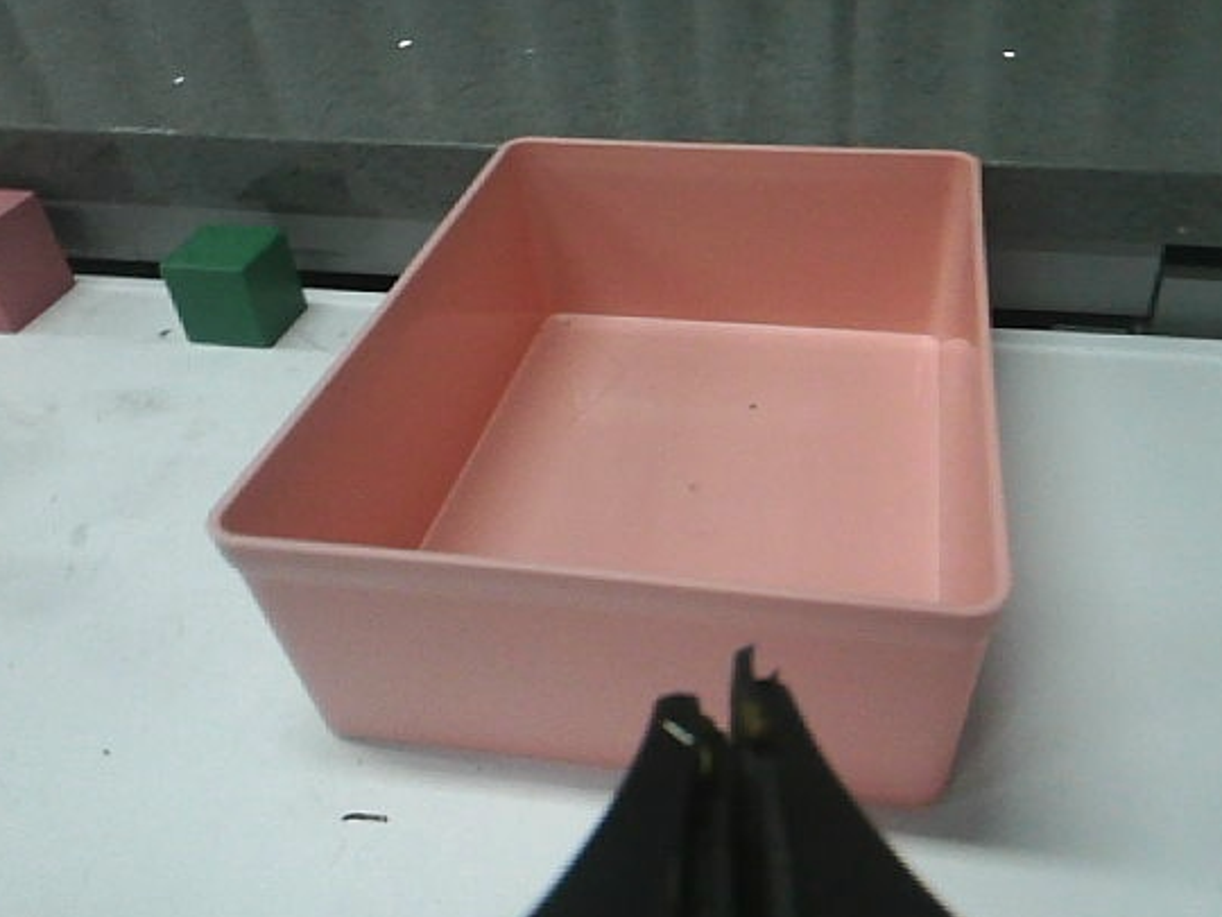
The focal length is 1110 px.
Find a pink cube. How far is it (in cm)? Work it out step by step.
Pixel: (30, 272)
Endpoints: (30, 193), (30, 320)
Apparent size = 320 - 193 = 127 px
Actual size: about 7.1 cm
Distance = focal length * actual size / apparent size = 1110 * 7.1 / 127 = 62.1 cm
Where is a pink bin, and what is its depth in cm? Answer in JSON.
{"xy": [659, 420], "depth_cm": 54.1}
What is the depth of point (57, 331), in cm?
63.0
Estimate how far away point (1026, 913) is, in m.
0.340
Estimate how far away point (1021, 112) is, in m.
0.599
